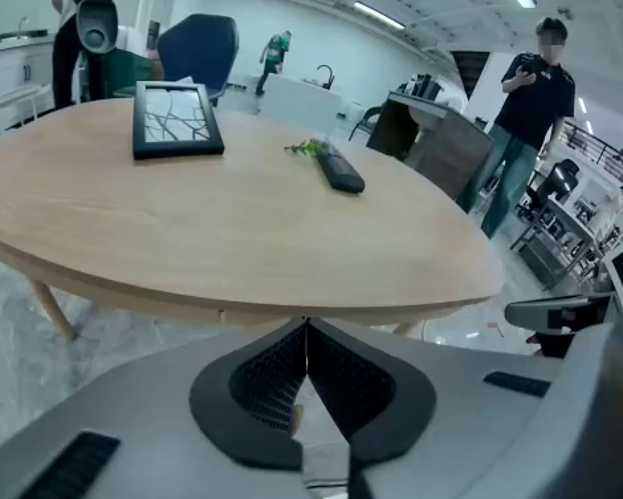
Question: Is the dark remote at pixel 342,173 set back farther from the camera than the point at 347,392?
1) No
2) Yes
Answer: 2) Yes

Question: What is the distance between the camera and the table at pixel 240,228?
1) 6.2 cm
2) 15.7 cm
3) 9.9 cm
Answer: 2) 15.7 cm

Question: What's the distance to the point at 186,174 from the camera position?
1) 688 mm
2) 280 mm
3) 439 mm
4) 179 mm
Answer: 4) 179 mm

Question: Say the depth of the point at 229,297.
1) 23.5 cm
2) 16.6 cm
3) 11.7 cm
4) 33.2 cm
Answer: 3) 11.7 cm

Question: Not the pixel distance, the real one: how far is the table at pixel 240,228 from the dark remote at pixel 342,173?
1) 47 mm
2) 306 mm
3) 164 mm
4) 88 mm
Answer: 3) 164 mm

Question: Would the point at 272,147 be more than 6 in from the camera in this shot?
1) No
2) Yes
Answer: 2) Yes

